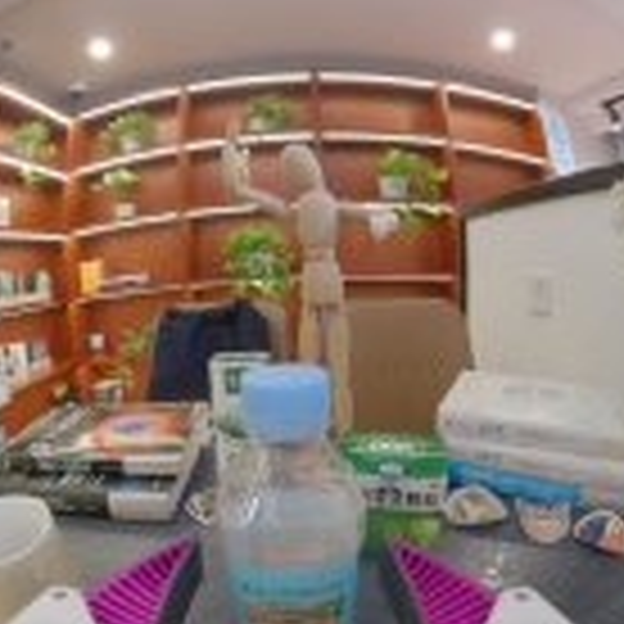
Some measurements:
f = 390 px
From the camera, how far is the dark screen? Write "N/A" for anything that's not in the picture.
N/A
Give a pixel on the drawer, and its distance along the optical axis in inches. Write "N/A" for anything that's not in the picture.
N/A
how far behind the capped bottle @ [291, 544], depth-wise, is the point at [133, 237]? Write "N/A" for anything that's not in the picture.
85.5 inches
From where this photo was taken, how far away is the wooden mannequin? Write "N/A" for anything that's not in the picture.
13.2 inches
